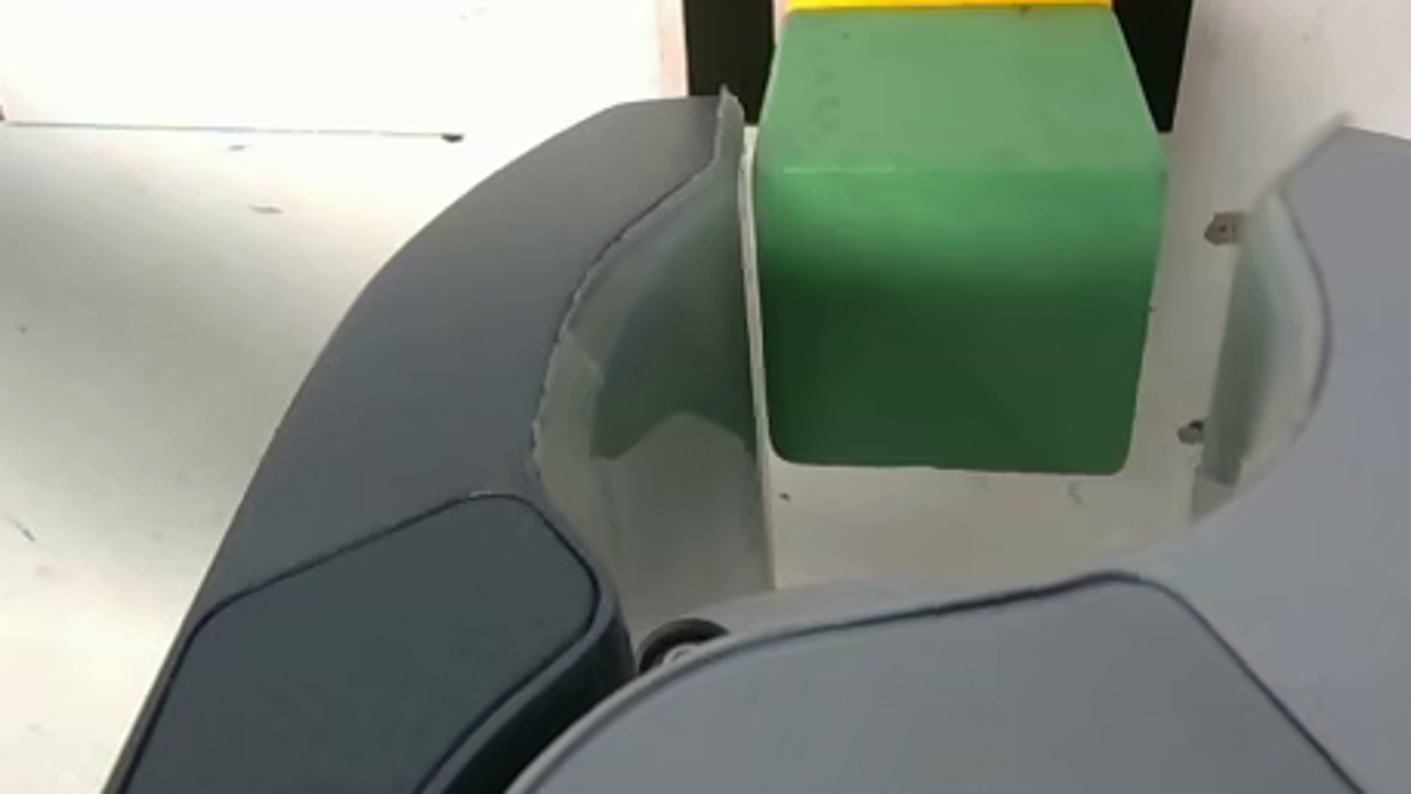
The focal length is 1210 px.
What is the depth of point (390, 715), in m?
0.063
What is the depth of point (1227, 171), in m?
0.244
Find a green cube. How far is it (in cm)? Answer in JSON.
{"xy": [961, 159], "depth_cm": 11.2}
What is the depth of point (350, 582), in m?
0.071
